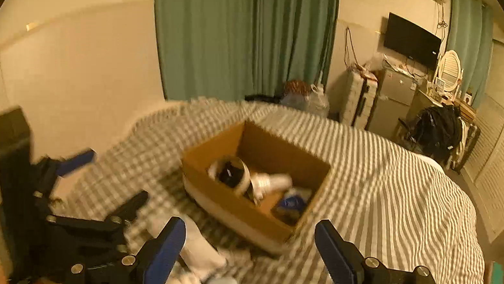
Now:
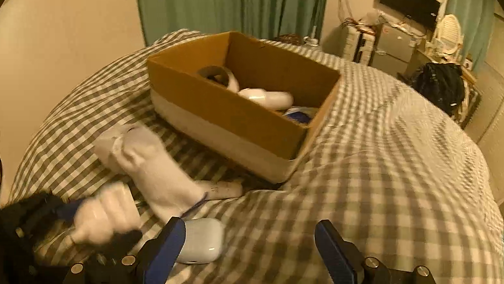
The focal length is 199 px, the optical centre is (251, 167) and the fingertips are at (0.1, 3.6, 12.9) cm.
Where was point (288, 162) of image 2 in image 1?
[281, 244]
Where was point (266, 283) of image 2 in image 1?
out of view
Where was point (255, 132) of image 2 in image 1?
[260, 227]
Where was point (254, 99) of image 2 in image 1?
[260, 187]
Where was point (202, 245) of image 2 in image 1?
out of view
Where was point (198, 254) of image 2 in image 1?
out of view
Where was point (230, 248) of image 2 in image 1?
out of view
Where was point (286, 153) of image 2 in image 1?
[280, 240]
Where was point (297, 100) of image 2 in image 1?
[295, 181]
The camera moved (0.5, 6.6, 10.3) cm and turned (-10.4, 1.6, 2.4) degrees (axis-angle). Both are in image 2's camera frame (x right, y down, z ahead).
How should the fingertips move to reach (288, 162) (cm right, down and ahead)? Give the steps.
Same point in image 1: (281, 244)
Lens distortion: too large to triangulate
Estimated depth ≈ 18.8 cm
Right of the camera = (x − centre x) × depth ÷ focal length = (288 − 251) × 18.8 ÷ 199 = 3.5 cm
Down from the camera = (y − centre y) × depth ÷ focal length = (162 − 167) × 18.8 ÷ 199 = -0.5 cm
Offset = (right, down, depth) − fingertips = (3.5, -0.5, 18.8) − (0.1, 3.6, 12.9) = (3.4, -4.1, 5.9) cm
Between the fingers? no
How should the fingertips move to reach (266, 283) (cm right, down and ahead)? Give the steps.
Same point in image 1: out of view, so can't triangulate
Estimated depth ≈ 11.3 cm
Right of the camera ≈ 1.0 cm
Down from the camera ≈ 7.5 cm
Offset = (right, down, depth) − fingertips = (1.0, 7.5, 11.3) − (0.1, 3.6, 12.9) = (0.9, 3.9, -1.6) cm
Between the fingers? no
